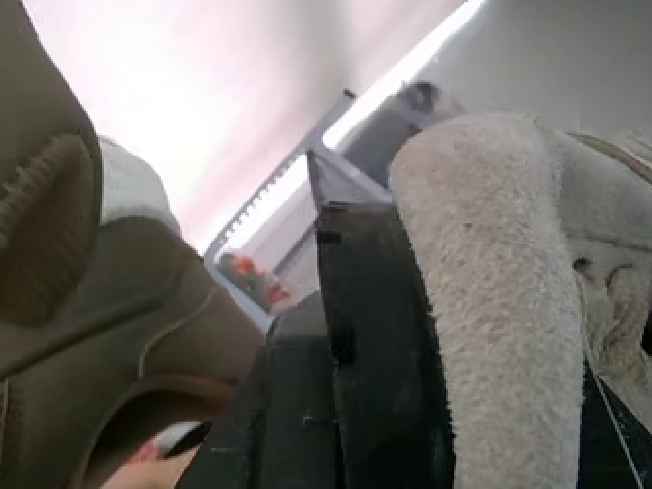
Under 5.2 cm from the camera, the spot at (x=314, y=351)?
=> no
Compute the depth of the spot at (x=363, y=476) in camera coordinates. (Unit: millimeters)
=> 62 mm
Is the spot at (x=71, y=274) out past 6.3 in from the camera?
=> no
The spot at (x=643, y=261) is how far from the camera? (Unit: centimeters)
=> 11.6 cm
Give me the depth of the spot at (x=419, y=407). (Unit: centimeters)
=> 6.4 cm
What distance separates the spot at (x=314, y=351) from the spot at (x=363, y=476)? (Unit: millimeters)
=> 18 mm
